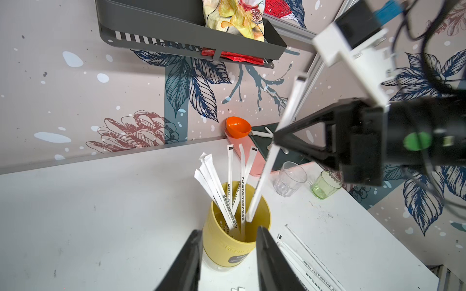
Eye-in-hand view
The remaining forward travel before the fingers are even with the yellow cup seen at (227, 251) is 10.3 centimetres.
